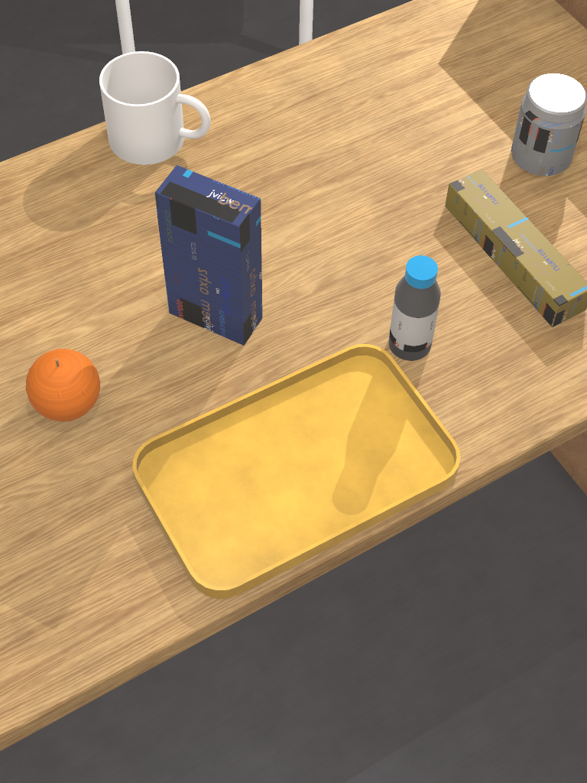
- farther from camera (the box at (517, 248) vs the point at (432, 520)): The point at (432, 520).
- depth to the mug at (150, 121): 4.3 ft.
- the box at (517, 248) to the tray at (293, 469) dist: 1.1 ft.
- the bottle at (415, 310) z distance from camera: 3.8 ft.
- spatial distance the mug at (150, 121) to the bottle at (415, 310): 1.3 ft.
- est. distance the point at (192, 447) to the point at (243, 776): 2.6 ft.
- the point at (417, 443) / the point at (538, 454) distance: 0.4 ft.
